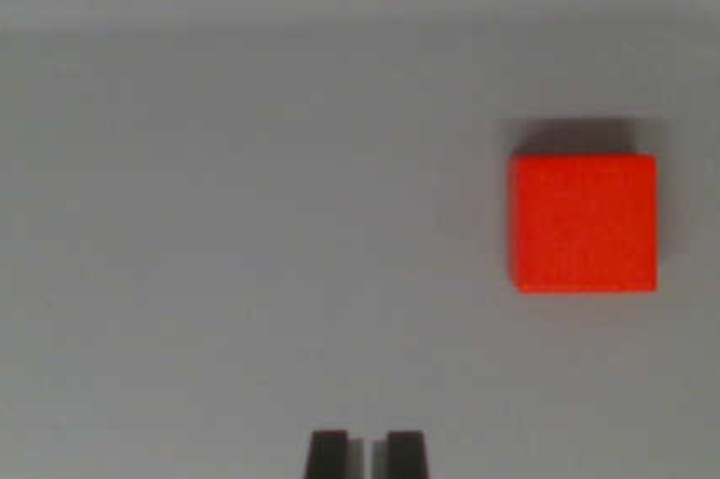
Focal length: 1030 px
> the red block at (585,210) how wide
Roughly 4.6 centimetres.
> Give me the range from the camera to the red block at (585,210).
Roughly 33.3 centimetres.
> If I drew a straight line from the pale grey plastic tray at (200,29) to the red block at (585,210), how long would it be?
Roughly 14.1 centimetres.
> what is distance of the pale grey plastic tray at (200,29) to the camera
Roughly 34.9 centimetres.
